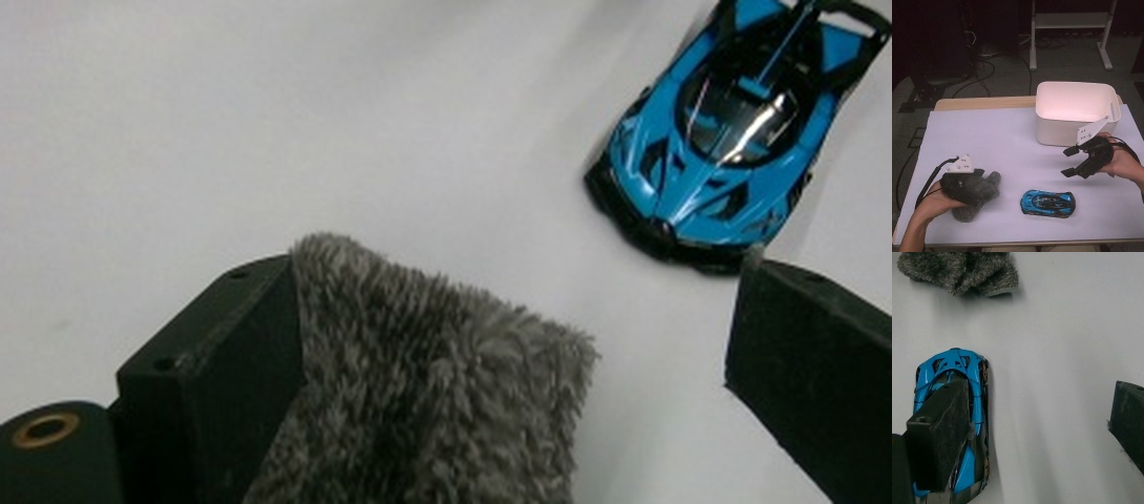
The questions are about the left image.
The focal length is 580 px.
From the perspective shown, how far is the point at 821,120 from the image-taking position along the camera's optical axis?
21.1cm

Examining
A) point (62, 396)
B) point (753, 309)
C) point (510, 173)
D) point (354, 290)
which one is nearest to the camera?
point (753, 309)

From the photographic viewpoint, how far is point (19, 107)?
225 mm

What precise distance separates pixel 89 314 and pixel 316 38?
0.145m

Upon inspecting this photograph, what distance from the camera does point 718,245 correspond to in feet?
0.622

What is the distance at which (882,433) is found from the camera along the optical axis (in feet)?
0.223

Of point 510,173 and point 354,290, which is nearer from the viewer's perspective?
point 354,290

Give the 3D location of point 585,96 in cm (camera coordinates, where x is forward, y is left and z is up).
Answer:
(24.5, -6.0, 6.7)

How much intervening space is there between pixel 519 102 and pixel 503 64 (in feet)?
0.076

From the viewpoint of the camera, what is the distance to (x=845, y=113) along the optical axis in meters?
0.250

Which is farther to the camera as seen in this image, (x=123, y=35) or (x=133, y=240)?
(x=123, y=35)

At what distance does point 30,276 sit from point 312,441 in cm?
13.1

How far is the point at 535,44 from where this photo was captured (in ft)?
0.860

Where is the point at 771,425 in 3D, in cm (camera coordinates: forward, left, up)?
(8.8, -5.1, -2.7)

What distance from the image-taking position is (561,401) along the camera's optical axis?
0.135 meters

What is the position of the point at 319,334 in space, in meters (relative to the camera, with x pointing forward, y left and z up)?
(0.131, 0.028, -0.019)

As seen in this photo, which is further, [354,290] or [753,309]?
[354,290]

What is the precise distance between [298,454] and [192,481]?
1.82 inches

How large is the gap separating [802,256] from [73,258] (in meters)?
0.255

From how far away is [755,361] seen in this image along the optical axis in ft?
0.301

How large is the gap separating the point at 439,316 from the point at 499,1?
7.80 inches

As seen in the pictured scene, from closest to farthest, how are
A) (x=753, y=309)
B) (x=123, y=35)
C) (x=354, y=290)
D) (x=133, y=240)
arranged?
1. (x=753, y=309)
2. (x=354, y=290)
3. (x=133, y=240)
4. (x=123, y=35)

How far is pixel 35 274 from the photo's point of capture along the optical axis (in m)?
0.188
